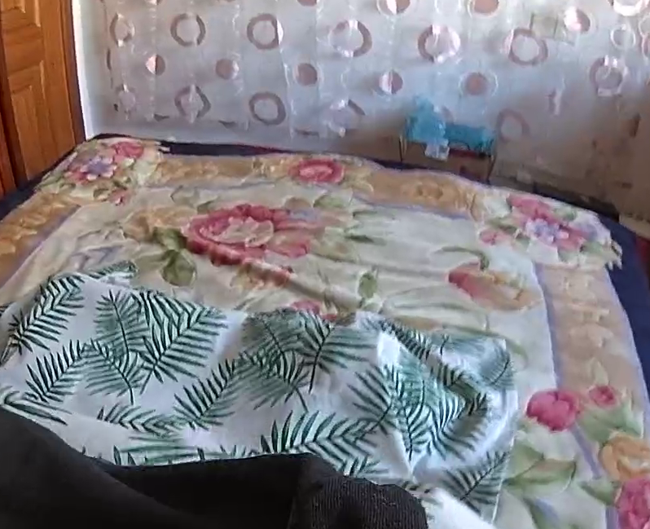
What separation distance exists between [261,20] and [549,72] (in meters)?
1.015

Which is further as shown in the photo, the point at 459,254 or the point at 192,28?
the point at 192,28

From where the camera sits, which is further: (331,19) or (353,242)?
(331,19)

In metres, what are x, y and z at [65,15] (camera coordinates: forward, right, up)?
(1.759, -1.082, 1.124)

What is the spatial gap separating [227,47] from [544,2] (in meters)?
1.124

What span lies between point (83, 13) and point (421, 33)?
4.546 feet

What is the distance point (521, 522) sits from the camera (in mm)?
437

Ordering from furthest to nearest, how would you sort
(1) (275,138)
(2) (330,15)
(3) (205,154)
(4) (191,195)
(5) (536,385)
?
(1) (275,138), (2) (330,15), (3) (205,154), (4) (191,195), (5) (536,385)

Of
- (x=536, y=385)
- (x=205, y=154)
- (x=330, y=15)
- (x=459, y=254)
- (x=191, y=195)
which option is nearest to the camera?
(x=536, y=385)

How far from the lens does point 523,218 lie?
1044 mm

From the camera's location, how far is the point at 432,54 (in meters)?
1.653

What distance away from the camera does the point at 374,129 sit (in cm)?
183.2

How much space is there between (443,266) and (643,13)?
1336 millimetres

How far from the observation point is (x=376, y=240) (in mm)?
915

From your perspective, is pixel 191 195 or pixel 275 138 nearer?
pixel 191 195

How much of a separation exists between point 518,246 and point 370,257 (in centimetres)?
30.7

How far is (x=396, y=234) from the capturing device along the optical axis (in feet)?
3.077

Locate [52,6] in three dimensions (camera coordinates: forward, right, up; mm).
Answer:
(1668, -1102, 1134)

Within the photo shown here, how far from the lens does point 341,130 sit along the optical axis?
186.1 cm

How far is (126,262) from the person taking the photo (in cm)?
82.4

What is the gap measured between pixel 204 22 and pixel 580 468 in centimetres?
188.2

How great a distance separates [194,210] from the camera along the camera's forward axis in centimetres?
99.7

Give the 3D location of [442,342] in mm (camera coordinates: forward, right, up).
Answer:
(637, 152, -99)
